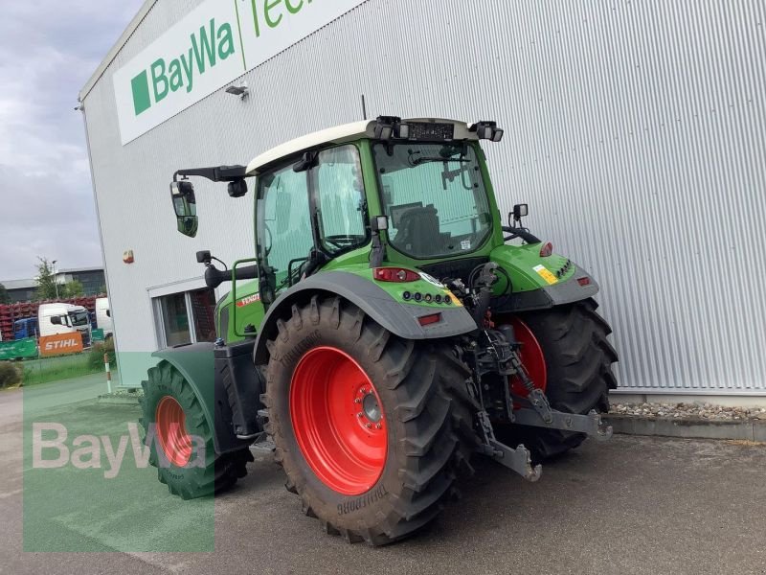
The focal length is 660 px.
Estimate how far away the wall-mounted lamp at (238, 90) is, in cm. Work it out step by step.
Edges: (224, 91), (248, 91)
Real span ≈ 36.7 cm
Span in pixels = 248 - 224 = 24 px
Depth = focal length * real span / span in pixels = 660 * 36.7 / 24 = 1009.3 cm
